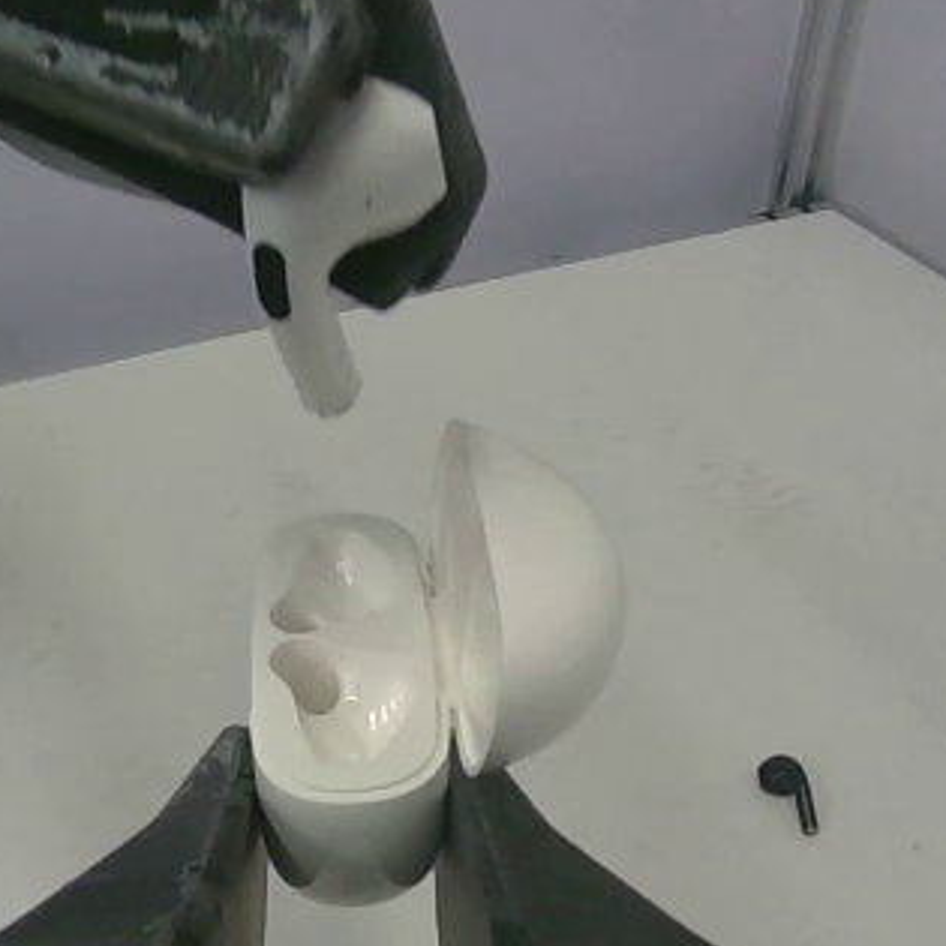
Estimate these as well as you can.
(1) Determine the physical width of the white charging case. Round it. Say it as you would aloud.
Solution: Four centimetres.
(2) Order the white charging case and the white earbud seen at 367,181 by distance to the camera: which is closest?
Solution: The white earbud.
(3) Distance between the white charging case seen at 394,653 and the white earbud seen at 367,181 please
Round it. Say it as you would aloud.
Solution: Five centimetres.
